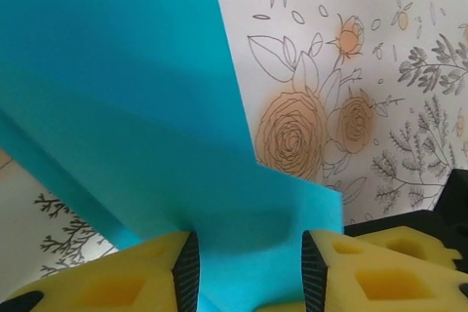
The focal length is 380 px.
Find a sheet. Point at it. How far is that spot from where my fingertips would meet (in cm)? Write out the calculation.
Where the fingertips would meet: at (250, 246), depth ≈ 9.4 cm
Sheet: at (123, 97), depth ≈ 10.2 cm
Forward = object depth - fingertip depth = 10.2 - 9.4 = 0.8 cm
Right of the fingertips ≈ -3.4 cm
Down from the fingertips ≈ -3.7 cm
Distance = √(forward² + right² + down²) = √(0.8² + (-3.4)² + (-3.7)²) = 5.1 cm
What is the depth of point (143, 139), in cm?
9.9
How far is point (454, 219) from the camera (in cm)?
14.5
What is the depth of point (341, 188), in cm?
17.0
